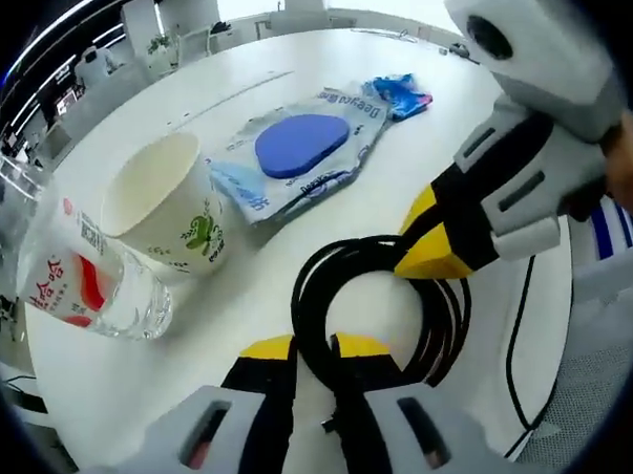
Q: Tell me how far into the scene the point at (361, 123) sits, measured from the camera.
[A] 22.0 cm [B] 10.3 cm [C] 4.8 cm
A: A
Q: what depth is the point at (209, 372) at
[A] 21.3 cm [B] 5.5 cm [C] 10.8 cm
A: C
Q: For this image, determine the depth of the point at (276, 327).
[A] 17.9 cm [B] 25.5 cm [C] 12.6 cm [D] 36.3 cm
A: C
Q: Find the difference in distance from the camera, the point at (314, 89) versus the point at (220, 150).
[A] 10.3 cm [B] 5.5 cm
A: A
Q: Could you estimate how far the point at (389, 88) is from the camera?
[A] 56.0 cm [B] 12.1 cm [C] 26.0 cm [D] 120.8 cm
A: C
